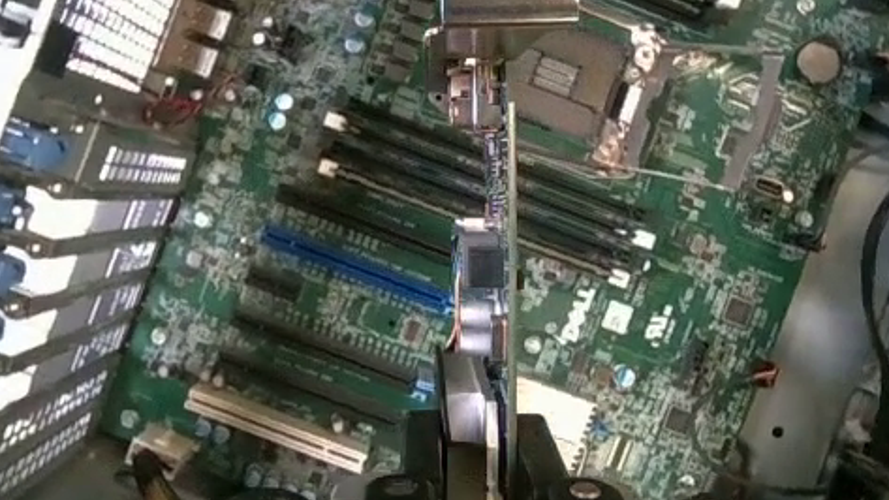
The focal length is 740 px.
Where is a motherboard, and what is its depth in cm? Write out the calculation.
Position in the image: (686, 119)
Endpoints: (204, 111), (787, 305)
Size in the image = √((787 - 204)² + (305 - 111)²) = 614 px
True size ≈ 28.7 cm
Distance from the camera = focal length × true size / size in the image = 740 × 28.7 / 614 = 34.6 cm
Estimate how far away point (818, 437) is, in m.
0.358
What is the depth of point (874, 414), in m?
0.346
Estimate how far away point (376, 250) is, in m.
0.344
